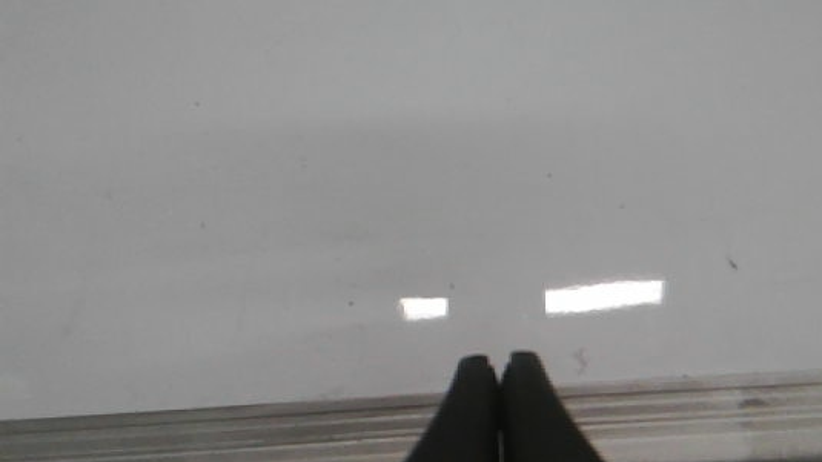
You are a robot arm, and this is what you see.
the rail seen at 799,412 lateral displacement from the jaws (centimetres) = 6.9 to the right
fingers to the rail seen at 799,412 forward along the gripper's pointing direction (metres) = 0.045
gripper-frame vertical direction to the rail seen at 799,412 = down
